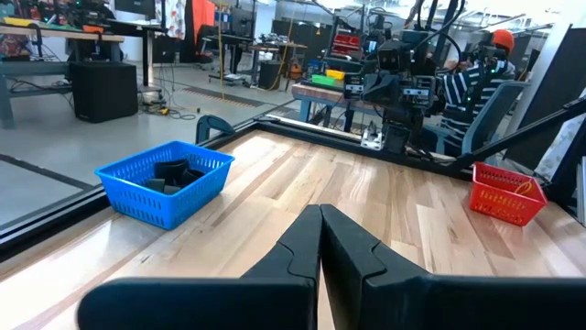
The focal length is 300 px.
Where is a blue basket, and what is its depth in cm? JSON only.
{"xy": [163, 210], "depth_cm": 33.6}
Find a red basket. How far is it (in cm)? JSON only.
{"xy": [495, 201], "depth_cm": 52.0}
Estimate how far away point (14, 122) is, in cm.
280.3
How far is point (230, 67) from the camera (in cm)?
563.1
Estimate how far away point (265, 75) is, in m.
5.695
